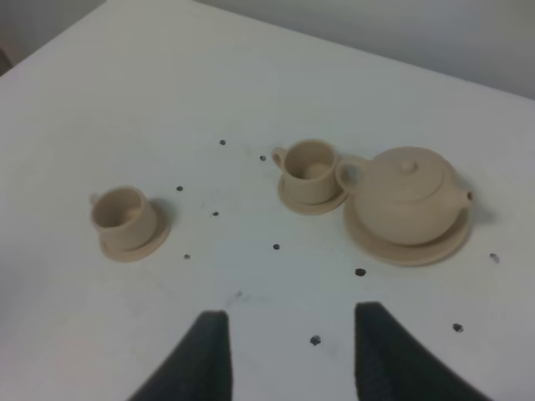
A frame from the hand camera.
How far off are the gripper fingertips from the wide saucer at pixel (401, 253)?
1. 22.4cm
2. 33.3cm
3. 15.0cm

2. 33.3cm

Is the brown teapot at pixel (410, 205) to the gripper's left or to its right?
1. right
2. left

1. right

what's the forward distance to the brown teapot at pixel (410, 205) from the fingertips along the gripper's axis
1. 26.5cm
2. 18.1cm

1. 26.5cm

